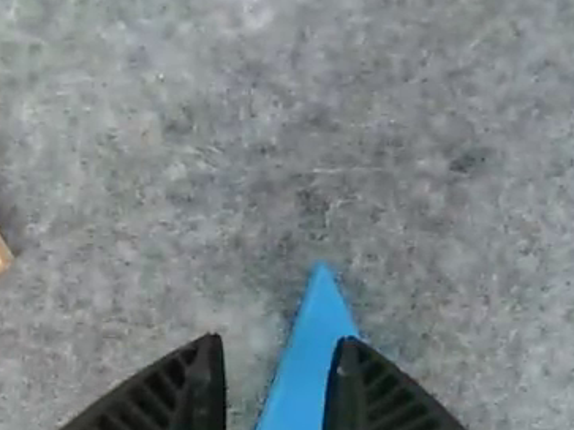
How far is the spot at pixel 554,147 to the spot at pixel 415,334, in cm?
5.5 centimeters
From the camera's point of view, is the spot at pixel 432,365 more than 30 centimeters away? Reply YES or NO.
NO
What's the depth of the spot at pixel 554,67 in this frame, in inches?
6.9 inches
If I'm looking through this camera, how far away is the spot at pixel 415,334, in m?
0.169 meters
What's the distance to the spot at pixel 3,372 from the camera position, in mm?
157 millimeters
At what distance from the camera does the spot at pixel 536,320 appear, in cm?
17.3 centimeters
